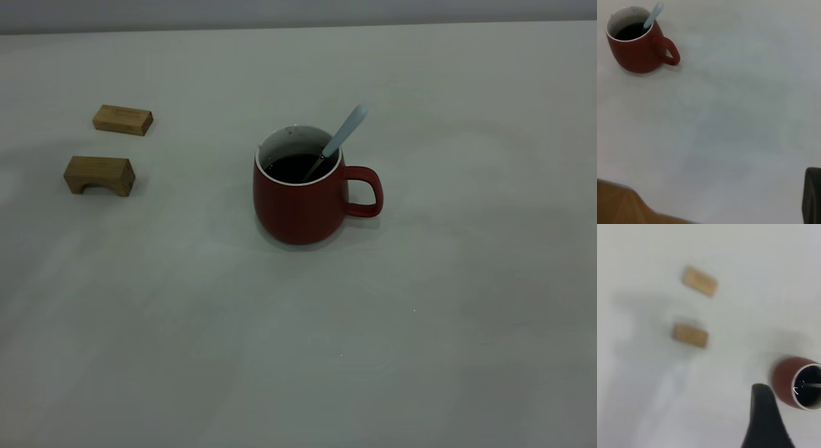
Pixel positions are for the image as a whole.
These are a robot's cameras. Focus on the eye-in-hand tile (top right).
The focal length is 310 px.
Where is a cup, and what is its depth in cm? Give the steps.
Pixel: (639, 56)
Endpoints: (617, 60), (659, 28)
Size in pixels = √((659 - 617)² + (60 - 28)²) = 53 px
Real size ≈ 9.6 cm
Distance = focal length × real size / size in pixels = 310 × 9.6 / 53 = 56.2 cm
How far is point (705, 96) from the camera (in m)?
0.545
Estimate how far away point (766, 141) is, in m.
0.502
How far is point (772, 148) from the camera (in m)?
0.496
